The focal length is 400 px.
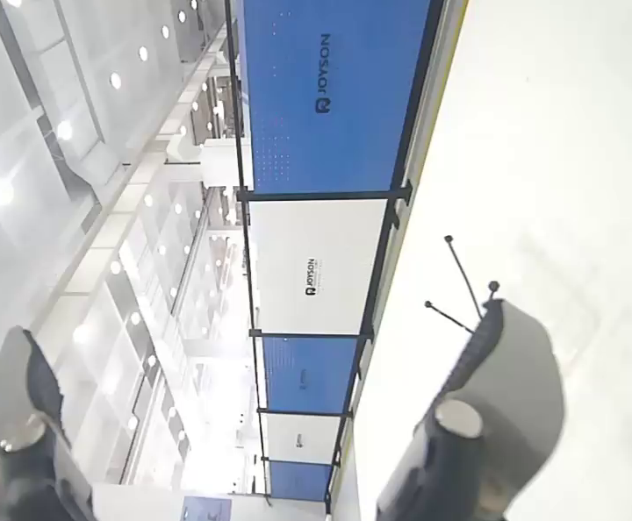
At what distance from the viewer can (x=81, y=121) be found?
396.6 centimetres

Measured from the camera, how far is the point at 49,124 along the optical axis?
3548 millimetres

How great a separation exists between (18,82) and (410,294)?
406.2 centimetres

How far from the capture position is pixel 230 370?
17.881 feet

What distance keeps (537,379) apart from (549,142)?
226 millimetres

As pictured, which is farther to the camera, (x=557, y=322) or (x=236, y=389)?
(x=236, y=389)

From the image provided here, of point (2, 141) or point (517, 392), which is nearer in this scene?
point (517, 392)

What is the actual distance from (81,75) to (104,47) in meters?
0.546

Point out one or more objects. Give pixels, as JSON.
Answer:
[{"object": "zip ties", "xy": [464, 276]}]

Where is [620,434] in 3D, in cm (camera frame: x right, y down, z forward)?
(14.0, 8.3, 19.4)

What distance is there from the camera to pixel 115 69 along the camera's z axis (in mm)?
4390

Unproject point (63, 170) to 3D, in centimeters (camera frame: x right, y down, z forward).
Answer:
(-257.9, -90.3, 377.2)

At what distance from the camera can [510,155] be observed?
1.027 ft

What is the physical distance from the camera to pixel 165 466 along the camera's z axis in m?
4.858

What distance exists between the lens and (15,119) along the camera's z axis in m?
3.180

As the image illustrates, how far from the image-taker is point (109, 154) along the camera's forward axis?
14.305ft

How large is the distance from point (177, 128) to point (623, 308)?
576.2 centimetres
